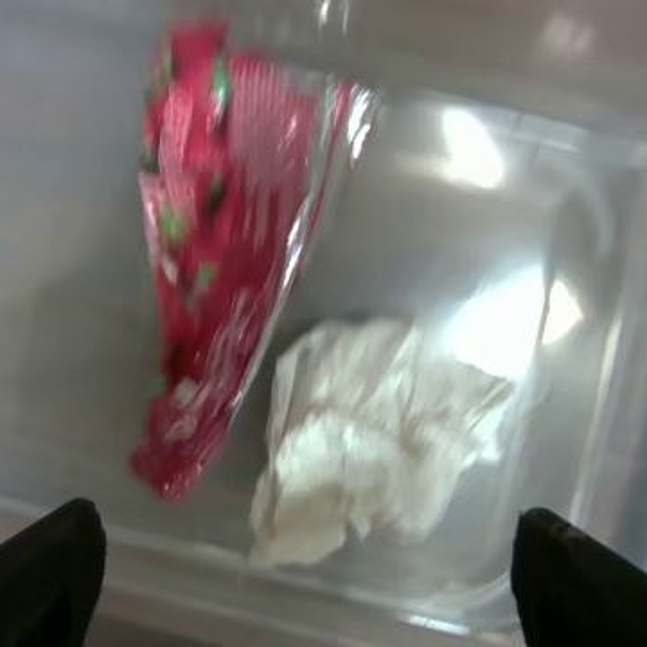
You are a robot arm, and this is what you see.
If this image were rotated a full 360 degrees, on which side of the red wrapper would the white tissue be, right or left? -> right
From the camera's viewpoint, would 'go right of the red wrapper' be a good hint for finding the white tissue? -> yes
If you cropped rows off the top of the photo one at a time, which of the red wrapper or the white tissue would disappear first? -> the red wrapper
